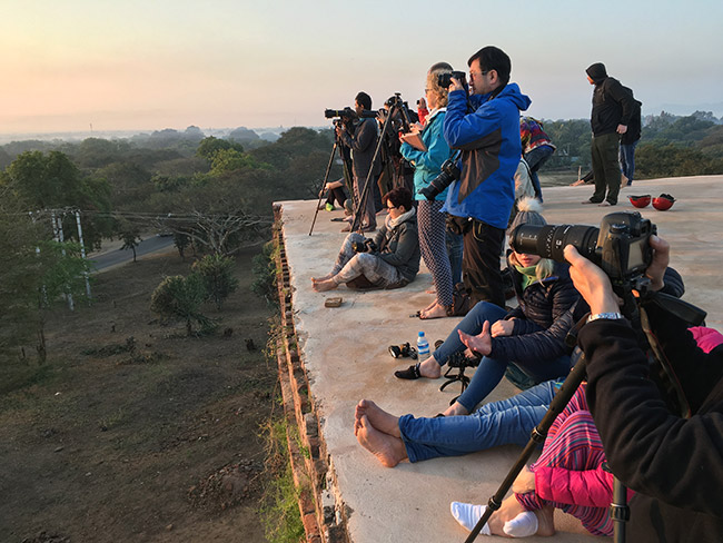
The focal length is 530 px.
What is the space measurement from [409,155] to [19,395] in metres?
14.4

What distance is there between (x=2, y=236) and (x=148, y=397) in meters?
6.58

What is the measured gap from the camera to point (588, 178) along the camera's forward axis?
1052 centimetres

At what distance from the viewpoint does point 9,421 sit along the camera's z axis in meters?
13.1

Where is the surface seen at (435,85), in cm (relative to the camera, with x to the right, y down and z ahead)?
(54, -135, 386)

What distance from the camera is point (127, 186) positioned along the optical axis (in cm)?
3969

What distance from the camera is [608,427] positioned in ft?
4.06

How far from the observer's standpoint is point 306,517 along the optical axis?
2.76m

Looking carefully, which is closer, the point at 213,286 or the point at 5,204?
the point at 5,204

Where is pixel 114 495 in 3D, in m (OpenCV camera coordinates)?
(-4.24, 3.84, 9.12)

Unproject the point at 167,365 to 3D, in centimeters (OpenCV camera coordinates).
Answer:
(-566, 274, 1551)

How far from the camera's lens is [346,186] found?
849cm

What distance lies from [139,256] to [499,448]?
116 feet

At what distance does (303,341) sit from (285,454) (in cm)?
165

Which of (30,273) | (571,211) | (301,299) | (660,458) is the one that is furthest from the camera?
(30,273)

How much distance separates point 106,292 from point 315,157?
61.3 ft

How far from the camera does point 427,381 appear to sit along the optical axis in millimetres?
3199

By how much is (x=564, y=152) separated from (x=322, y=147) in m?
28.3

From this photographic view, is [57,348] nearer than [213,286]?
Yes

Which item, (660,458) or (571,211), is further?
(571,211)

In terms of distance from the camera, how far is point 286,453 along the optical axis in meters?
4.97

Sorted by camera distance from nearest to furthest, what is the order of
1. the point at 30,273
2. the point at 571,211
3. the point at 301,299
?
1. the point at 301,299
2. the point at 571,211
3. the point at 30,273

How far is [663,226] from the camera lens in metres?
6.68
